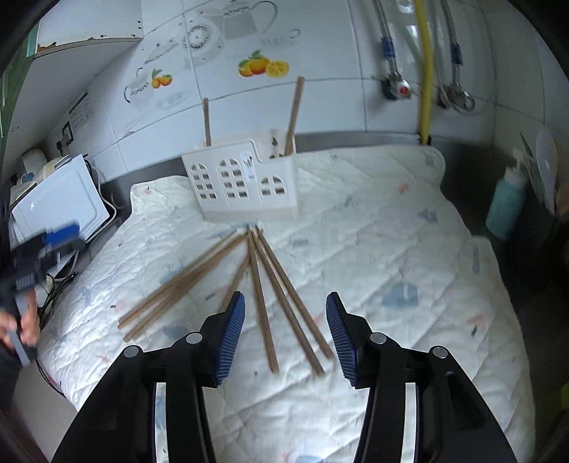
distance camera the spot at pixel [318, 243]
30.6 cm
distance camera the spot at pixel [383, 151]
35.4 cm
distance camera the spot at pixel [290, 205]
35.1 cm
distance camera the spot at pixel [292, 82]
33.4 cm
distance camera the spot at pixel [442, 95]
26.2 cm
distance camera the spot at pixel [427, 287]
20.6 cm
